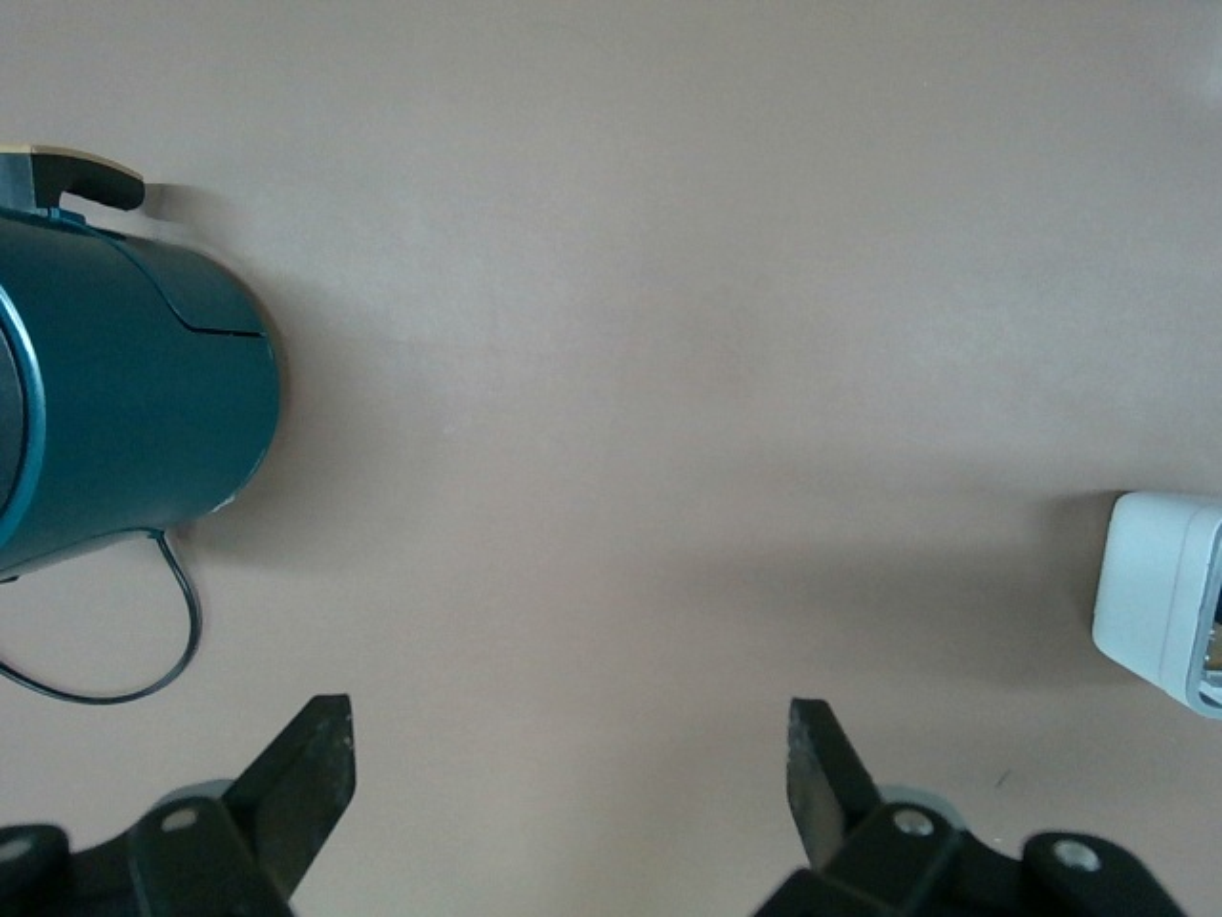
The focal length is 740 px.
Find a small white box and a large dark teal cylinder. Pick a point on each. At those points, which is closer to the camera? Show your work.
Small white box: pixel (1159, 581), depth ~ 54.7 cm
Large dark teal cylinder: pixel (138, 367), depth ~ 43.4 cm
Comparison: 43.4 < 54.7
Closer to the camera: large dark teal cylinder
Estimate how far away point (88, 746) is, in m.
0.650
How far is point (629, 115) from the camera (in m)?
0.582
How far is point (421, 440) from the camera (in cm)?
61.6
